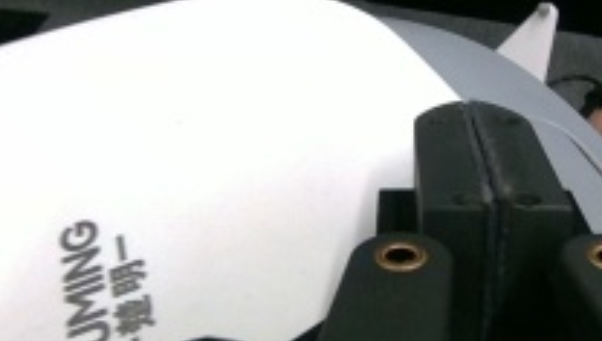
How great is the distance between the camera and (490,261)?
0.081 meters

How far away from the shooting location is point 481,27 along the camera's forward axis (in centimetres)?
137.1

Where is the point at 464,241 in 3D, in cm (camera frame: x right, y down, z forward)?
(2.1, 0.9, 8.0)

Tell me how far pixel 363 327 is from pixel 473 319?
0.027 meters

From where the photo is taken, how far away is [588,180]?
133mm

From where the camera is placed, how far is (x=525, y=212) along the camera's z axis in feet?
0.253

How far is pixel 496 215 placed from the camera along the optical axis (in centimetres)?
8.0

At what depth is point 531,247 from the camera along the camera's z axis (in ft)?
0.257

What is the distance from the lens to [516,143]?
9.3cm

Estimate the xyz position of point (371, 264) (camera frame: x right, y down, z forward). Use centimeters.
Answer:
(0.8, 1.0, 7.1)

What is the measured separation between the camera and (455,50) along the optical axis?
17.1cm

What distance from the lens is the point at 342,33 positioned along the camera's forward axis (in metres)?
0.177

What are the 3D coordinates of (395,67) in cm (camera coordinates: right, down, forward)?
(2.5, -2.8, 16.7)

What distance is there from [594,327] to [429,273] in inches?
0.70
